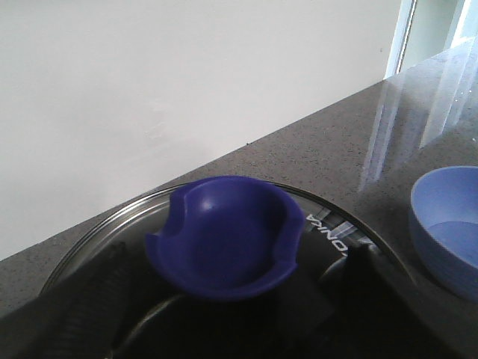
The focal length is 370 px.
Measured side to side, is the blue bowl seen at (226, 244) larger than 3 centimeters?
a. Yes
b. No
a. Yes

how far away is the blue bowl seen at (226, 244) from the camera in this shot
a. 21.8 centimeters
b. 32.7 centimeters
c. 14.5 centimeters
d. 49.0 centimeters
c. 14.5 centimeters

